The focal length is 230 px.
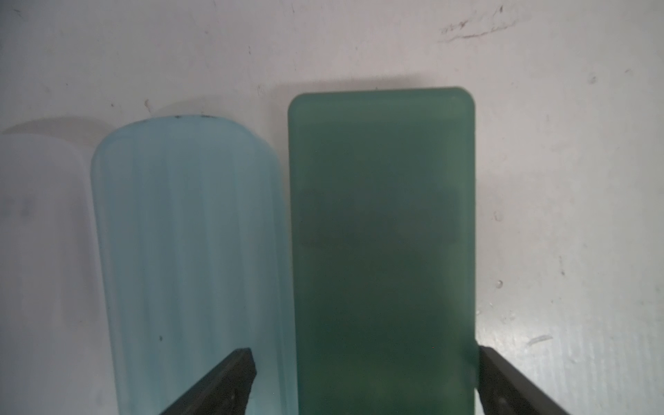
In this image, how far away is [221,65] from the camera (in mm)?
111

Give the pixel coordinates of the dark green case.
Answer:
[380,215]

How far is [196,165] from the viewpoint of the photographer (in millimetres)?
104

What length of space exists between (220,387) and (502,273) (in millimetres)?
121

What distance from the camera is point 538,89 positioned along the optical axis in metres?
0.104

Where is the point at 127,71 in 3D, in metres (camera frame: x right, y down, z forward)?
(-0.104, -0.065, 0.113)

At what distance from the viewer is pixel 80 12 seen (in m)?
0.113

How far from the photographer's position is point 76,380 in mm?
120

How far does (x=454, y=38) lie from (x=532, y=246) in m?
0.095

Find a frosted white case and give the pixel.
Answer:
[39,215]

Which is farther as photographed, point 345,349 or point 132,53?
point 132,53

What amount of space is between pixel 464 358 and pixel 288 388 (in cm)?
7.8

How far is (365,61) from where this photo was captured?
107 mm

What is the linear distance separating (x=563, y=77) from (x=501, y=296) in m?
0.096

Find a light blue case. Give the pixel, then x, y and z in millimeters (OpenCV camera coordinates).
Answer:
(186, 233), at (-70, 9, 106)

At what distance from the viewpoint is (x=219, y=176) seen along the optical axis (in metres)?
0.104

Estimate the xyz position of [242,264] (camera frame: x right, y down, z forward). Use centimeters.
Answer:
(-4.5, 2.2, 10.6)

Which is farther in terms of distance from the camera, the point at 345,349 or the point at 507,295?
the point at 507,295

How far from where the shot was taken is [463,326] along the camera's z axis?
0.083 metres
